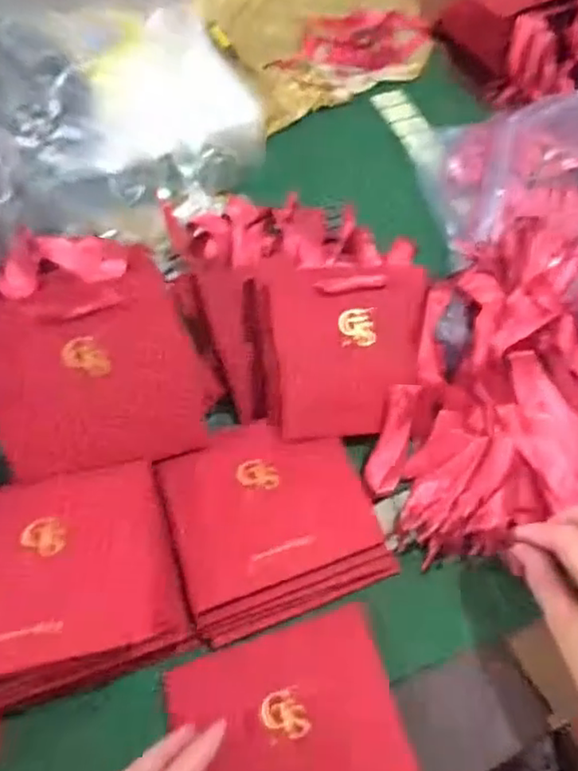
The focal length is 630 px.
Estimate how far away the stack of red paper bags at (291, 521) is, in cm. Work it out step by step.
Edge pixels: (178, 560), (362, 482)
Real span: about 15.1 cm
Apparent span = sqrt((362 - 178)^2 + (560 - 482)^2) = 200 px
Distance = focal length * real span / apparent span = 630 * 15.1 / 200 = 47.6 cm
